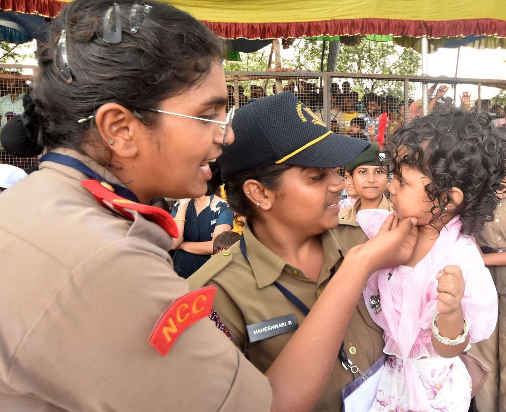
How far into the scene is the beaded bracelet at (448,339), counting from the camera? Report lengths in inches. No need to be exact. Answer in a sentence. In camera coordinates, the beaded bracelet at (448,339) has a depth of 31 in.
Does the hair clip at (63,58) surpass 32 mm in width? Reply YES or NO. NO
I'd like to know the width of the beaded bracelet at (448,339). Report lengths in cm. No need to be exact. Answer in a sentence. A gripper closing on the beaded bracelet at (448,339) needs an opening of about 5 cm.
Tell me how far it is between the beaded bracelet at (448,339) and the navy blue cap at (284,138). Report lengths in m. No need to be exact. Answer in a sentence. The beaded bracelet at (448,339) and the navy blue cap at (284,138) sit about 0.36 m from each other.
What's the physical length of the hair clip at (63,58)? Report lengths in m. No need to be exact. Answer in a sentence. The overall length of the hair clip at (63,58) works out to 0.05 m.
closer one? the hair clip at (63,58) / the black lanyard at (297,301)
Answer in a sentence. In this photo, of the hair clip at (63,58) and the black lanyard at (297,301), the one closer to the camera is the hair clip.
